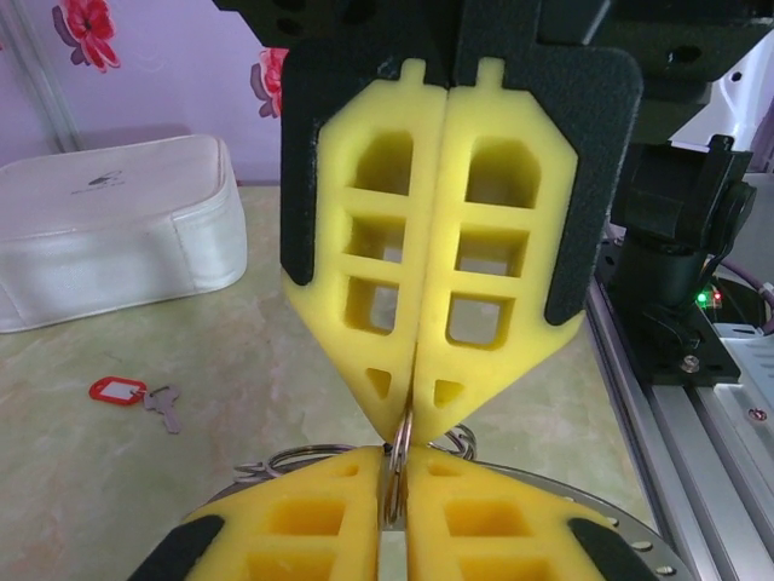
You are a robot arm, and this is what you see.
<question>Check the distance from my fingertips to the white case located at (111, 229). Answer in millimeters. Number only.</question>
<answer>412</answer>
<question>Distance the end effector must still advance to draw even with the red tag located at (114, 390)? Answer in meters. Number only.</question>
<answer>0.212</answer>
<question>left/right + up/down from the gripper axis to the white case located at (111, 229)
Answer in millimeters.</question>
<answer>left: 250 / down: 84</answer>
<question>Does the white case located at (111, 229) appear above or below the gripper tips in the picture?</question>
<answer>above</answer>
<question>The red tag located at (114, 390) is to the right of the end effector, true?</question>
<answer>no</answer>
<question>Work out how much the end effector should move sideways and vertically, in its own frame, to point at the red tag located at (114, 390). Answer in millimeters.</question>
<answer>left: 219 / down: 177</answer>
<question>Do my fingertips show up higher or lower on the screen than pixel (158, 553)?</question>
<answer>higher</answer>
